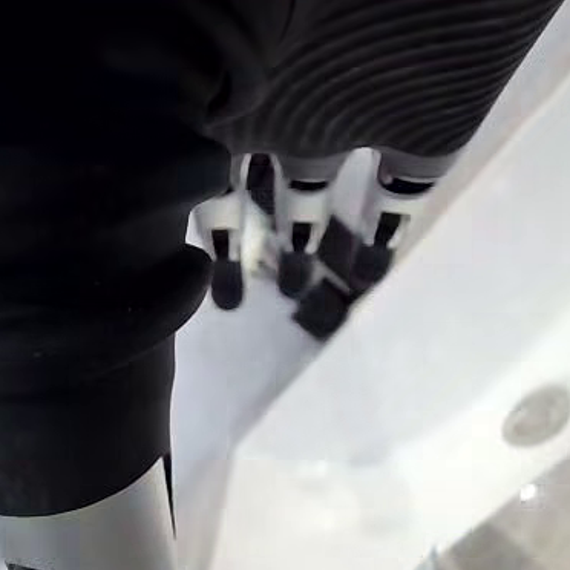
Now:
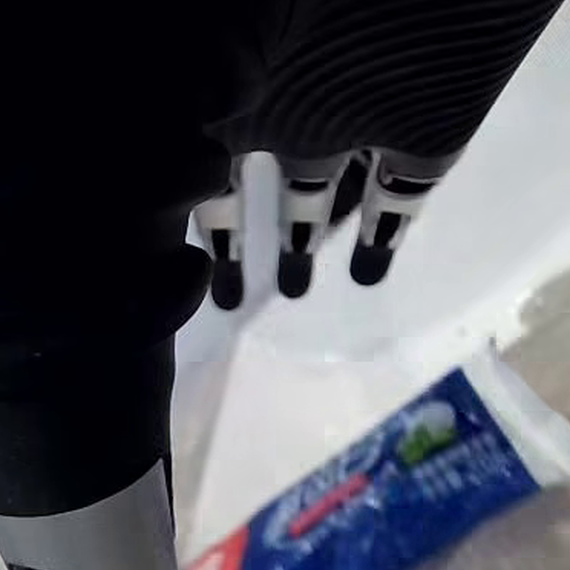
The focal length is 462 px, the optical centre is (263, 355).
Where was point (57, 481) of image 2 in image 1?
on the gripper
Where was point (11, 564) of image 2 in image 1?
on the gripper
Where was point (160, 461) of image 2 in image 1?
on the gripper
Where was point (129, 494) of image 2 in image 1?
on the gripper
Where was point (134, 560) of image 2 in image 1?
on the gripper
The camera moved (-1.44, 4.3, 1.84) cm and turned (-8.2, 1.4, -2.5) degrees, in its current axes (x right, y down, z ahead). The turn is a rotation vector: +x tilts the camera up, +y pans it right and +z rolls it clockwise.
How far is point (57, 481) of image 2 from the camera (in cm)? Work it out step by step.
Match in image 1: it moves with the camera, so can't triangulate
Depth ≈ 6.2 cm
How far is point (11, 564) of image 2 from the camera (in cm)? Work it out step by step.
Match in image 1: it moves with the camera, so can't triangulate
Depth ≈ 7.1 cm
